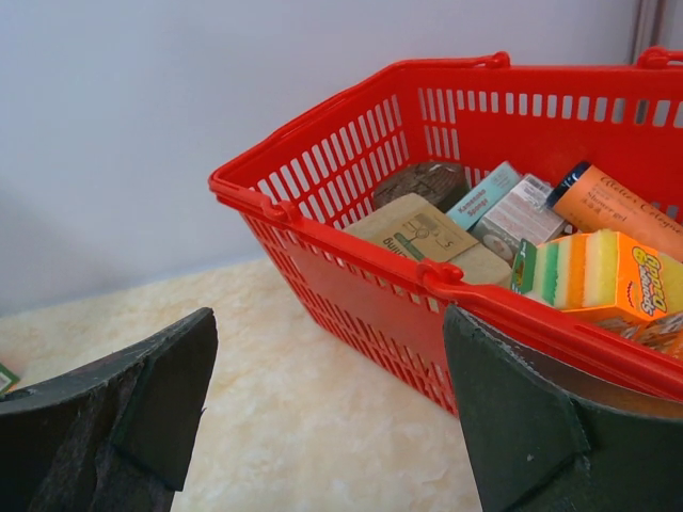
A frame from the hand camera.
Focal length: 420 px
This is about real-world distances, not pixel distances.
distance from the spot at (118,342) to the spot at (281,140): 435 millimetres
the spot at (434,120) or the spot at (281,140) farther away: The spot at (434,120)
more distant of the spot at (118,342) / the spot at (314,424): The spot at (118,342)
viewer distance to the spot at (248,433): 469 millimetres
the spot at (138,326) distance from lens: 676 millimetres
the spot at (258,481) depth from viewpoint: 422 millimetres
